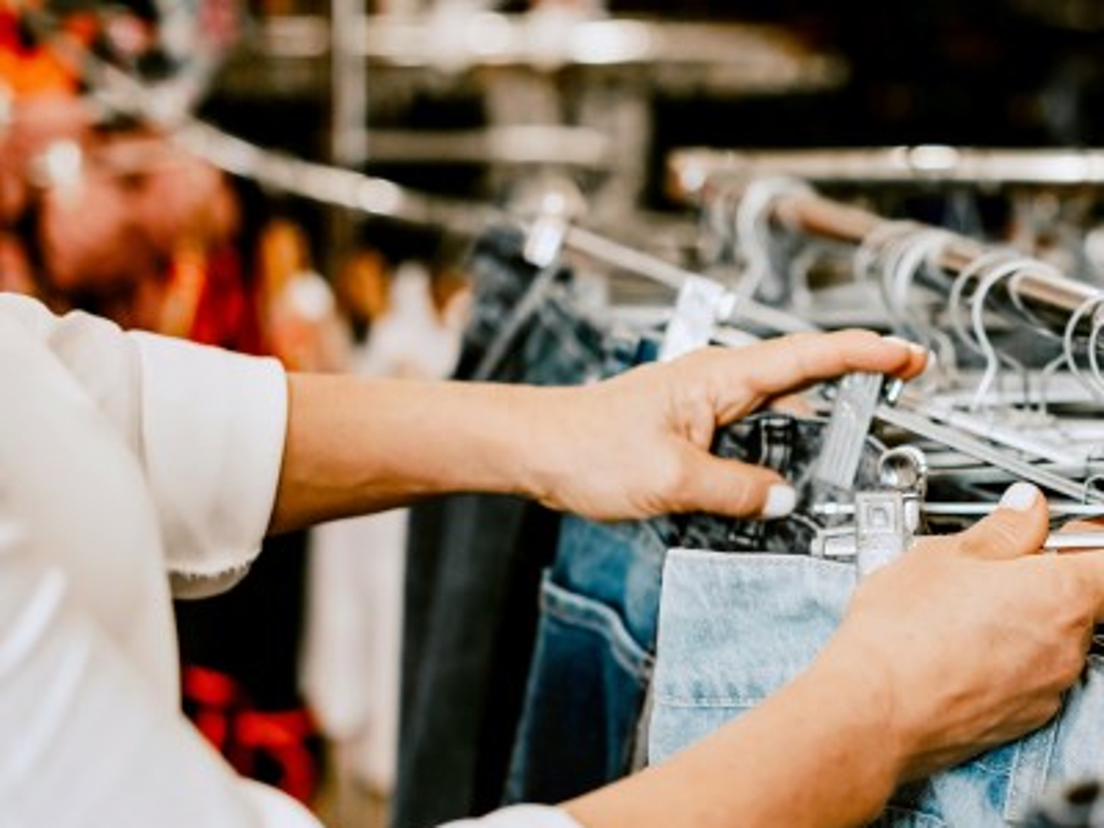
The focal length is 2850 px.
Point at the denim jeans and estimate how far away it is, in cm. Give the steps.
Position in the image: (484, 558)
Edges: (434, 823), (517, 238)
Size in pixels = √((517 − 434)² + (823 − 238)²) = 591 px
Physical size ≈ 35.7 cm
Depth = focal length × physical size / size in pixels = 2850 × 35.7 / 591 = 172.2 cm
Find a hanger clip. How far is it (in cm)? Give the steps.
Position in the image: (881, 514)
Edges: (848, 558), (923, 454)
Size in pixels = √((923 − 848)² + (558 − 454)²) = 128 px
Physical size ≈ 5.7 cm
Depth = focal length × physical size / size in pixels = 2850 × 5.7 / 128 = 126.9 cm
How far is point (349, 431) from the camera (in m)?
1.42
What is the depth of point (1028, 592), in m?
1.18
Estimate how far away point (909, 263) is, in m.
1.55
